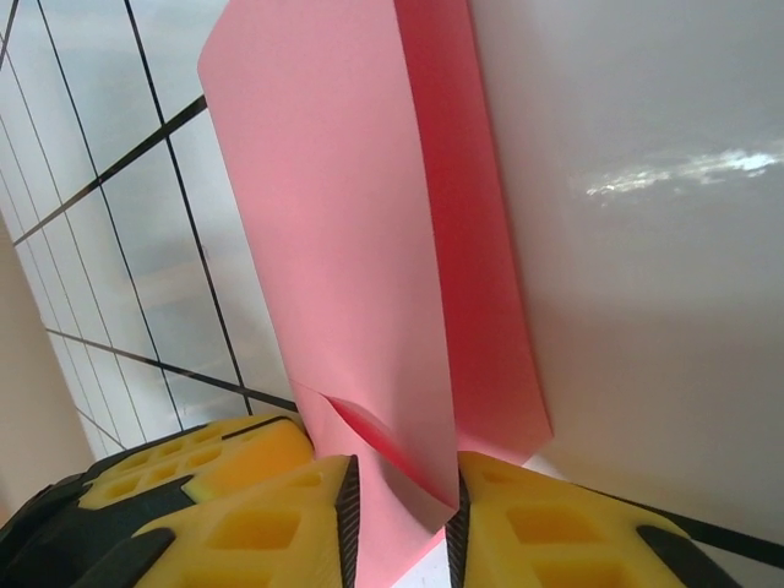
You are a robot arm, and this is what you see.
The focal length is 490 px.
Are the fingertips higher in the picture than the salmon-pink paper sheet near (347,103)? No.
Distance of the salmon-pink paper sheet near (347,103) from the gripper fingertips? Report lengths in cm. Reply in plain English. 7.1 centimetres.
